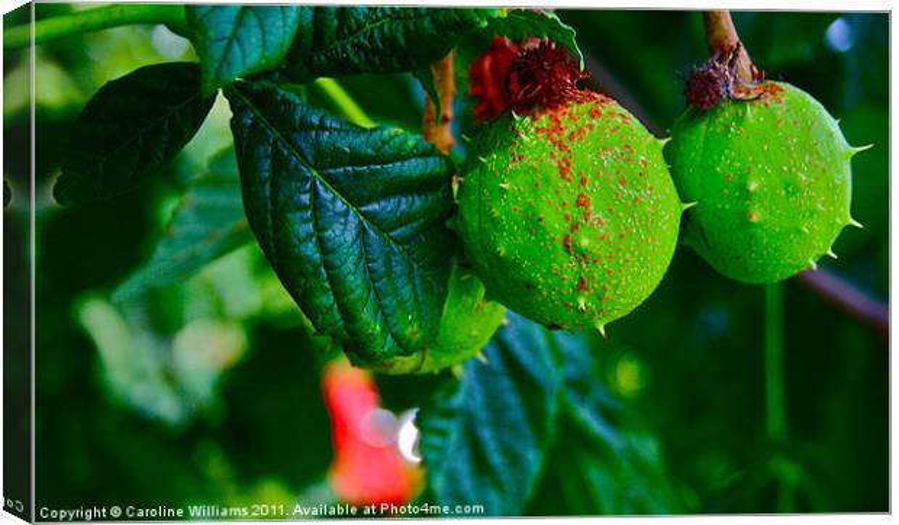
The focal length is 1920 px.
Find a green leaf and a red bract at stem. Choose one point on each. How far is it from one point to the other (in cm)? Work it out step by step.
Green leaf: pixel (345, 219), depth ≈ 41.1 cm
Red bract at stem: pixel (522, 77), depth ≈ 42.2 cm
Difference in the image plane ≈ 5.0 cm
Depth difference = 42.2 − 41.1 = 1.1 cm
Distance = √(difference in the image plane² + depth difference²) = √(5.0² + 1.1²) = 5.1 cm
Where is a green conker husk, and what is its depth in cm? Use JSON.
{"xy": [567, 211], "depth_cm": 40.1}
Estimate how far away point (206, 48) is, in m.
0.377
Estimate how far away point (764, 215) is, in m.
0.417
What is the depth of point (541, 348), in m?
0.534
